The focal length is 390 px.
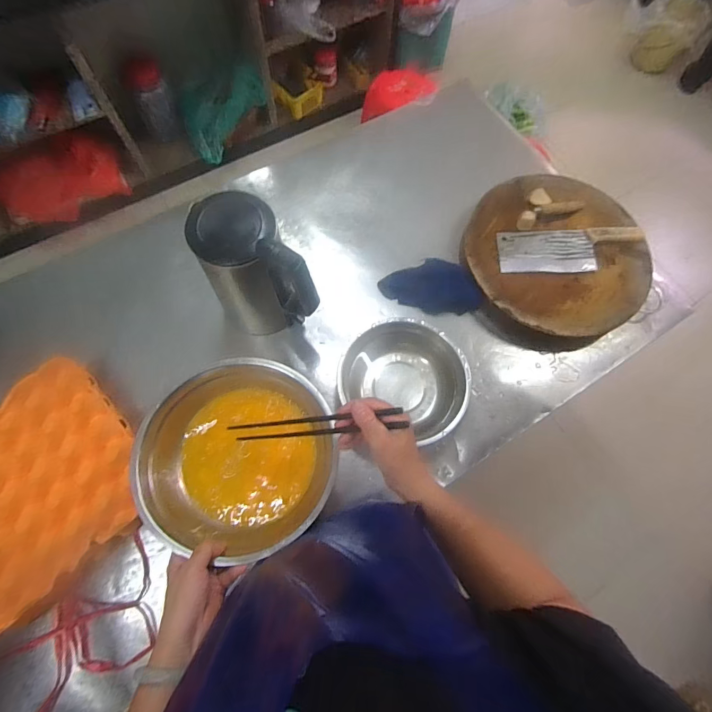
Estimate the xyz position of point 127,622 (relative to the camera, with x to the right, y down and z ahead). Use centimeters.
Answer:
(-36.7, 42.8, 62.3)

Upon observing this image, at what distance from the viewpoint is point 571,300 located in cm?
77.8

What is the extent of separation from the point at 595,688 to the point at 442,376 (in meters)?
0.454

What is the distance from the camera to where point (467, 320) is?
2.599 feet

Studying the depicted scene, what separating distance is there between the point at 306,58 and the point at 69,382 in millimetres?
1940

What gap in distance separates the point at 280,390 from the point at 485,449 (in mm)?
401

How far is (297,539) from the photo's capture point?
0.499 m

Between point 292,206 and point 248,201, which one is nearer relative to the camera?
point 248,201

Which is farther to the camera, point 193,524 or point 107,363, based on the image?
point 107,363

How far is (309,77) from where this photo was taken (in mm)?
1922

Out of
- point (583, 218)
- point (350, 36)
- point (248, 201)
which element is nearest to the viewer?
point (248, 201)

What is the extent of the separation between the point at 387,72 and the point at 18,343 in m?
2.074

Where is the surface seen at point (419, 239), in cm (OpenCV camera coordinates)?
(14.0, -25.6, 84.9)

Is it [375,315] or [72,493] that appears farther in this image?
[375,315]

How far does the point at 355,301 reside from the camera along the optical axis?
809mm

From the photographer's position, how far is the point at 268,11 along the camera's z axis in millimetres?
1528

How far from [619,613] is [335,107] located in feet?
8.356

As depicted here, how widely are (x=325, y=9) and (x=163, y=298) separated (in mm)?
1797

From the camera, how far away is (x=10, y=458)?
0.607 metres

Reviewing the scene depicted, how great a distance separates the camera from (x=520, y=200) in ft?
2.731

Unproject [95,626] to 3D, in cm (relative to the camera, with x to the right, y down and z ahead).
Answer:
(-41.8, 43.3, 62.1)

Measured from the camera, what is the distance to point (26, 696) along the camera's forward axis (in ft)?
1.912

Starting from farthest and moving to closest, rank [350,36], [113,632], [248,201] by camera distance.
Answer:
[350,36] → [113,632] → [248,201]
